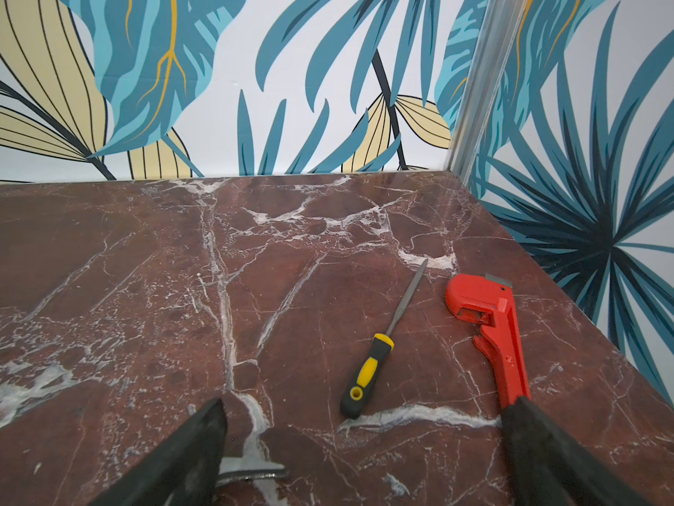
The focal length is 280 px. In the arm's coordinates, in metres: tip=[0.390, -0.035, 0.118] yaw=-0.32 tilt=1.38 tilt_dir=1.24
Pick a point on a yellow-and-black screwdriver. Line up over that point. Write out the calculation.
Yellow-and-black screwdriver: pixel (357, 392)
Going straight down, the gripper lands at: (350, 504)
Error right in the image ≈ 0.001 m
Error up in the image ≈ 0.051 m
Image right, in the arm's axes = (cos(yaw), sin(yaw)) = (cos(-0.32), sin(-0.32)) = (0.949, -0.315)
Image up, in the arm's axes = (-sin(yaw), cos(yaw)) = (0.315, 0.949)
Move = error right × image right + error up × image up = 0.001 × (0.949, -0.315) + 0.051 × (0.315, 0.949) = (0.017, 0.048) m
New position = tip + move = (0.390, -0.035) + (0.017, 0.048) = (0.407, 0.013) m
Length of the move = √(0.017² + 0.048²) = 0.051 m
Lined up before moving (within 0.02 m)? 0.051 ≥ 0.02, so no
